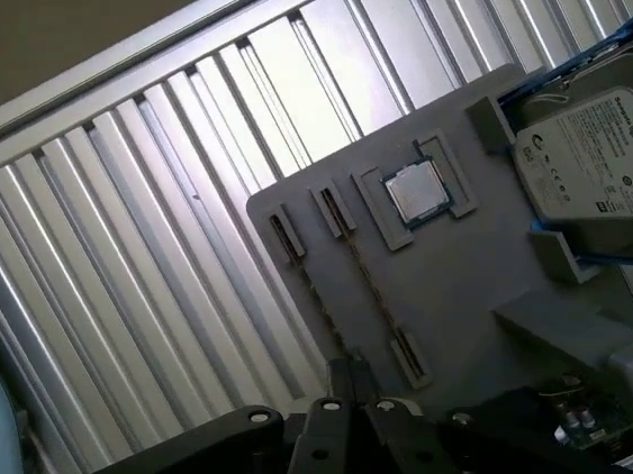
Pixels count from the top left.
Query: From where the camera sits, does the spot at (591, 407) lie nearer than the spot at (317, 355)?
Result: Yes.
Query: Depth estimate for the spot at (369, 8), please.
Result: 11.7 in, roughly.
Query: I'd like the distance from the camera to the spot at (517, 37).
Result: About 11.7 in from the camera.
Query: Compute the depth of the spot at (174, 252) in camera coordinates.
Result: The depth is 12.0 in.
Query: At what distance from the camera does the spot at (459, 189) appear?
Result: Somewhere near 11.3 in.
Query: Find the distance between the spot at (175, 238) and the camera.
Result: About 12.0 in.
